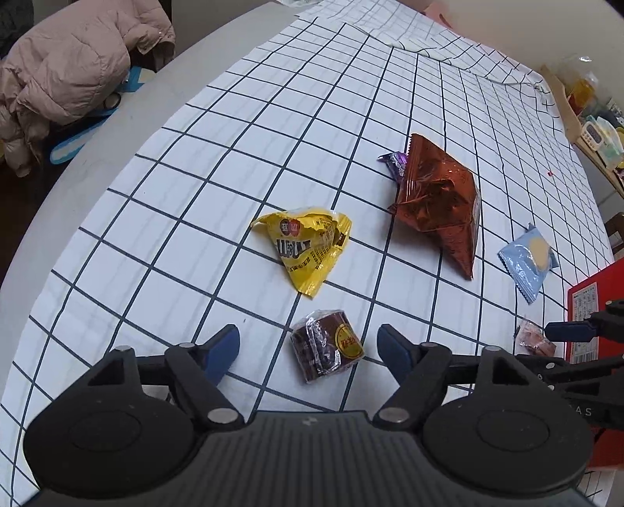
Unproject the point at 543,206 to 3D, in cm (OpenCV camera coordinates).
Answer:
(32.2, -7.4, 30.2)

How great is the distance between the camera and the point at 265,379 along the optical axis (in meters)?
0.157

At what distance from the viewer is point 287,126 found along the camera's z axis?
0.814 feet

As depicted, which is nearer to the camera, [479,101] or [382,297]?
[382,297]

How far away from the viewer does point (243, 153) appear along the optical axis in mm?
224

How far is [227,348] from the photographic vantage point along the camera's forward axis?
0.127 meters

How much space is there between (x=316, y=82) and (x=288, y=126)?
0.320 feet

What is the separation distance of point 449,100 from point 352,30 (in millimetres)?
216

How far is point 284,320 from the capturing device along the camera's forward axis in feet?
0.573

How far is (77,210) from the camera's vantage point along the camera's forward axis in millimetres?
172

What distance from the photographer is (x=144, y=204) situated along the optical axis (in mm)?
187

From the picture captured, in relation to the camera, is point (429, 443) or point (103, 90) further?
point (103, 90)

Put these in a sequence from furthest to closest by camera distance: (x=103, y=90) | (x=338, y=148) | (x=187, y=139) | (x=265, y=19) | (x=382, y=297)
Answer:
(x=103, y=90)
(x=265, y=19)
(x=338, y=148)
(x=187, y=139)
(x=382, y=297)

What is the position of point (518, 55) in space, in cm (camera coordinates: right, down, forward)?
(66.7, -65.3, 57.2)

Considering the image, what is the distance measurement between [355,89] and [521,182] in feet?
0.825

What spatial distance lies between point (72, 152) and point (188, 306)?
0.689m

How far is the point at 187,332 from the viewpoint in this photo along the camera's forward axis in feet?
0.520

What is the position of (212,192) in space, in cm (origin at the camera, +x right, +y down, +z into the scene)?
(-7.1, -5.0, 20.2)

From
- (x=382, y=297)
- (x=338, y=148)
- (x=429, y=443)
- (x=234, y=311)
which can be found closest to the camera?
(x=429, y=443)

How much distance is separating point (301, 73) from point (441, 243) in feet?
0.826

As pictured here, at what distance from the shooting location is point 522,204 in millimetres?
287

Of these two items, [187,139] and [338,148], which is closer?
[187,139]

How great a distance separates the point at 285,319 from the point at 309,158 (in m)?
0.136
